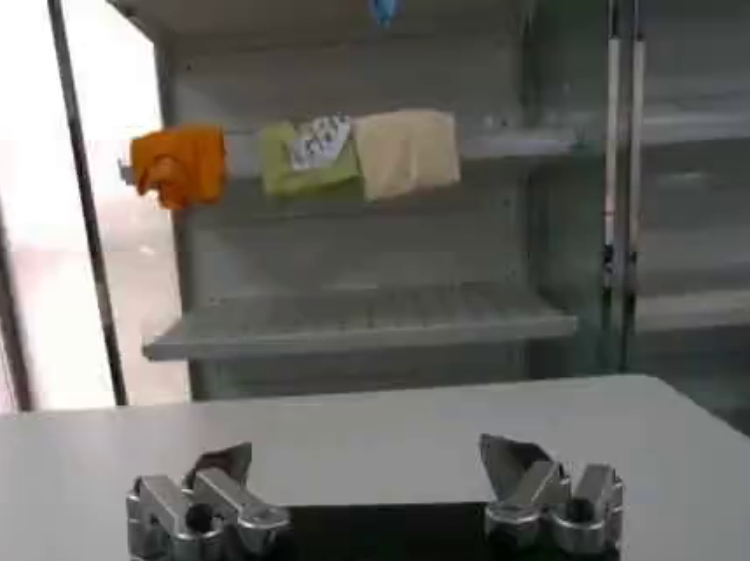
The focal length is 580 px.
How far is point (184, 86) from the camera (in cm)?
148.9
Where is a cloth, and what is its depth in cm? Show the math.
Position in the image: (406, 138)
Opposite edges: (360, 160), (455, 143)
Apparent size = √((455 - 360)² + (160 - 143)²) = 97 px
Physical size ≈ 18.5 cm
Depth = focal length · physical size / apparent size = 580 · 18.5 / 97 = 110.6 cm
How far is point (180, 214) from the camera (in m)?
1.531
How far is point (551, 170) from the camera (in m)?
1.309
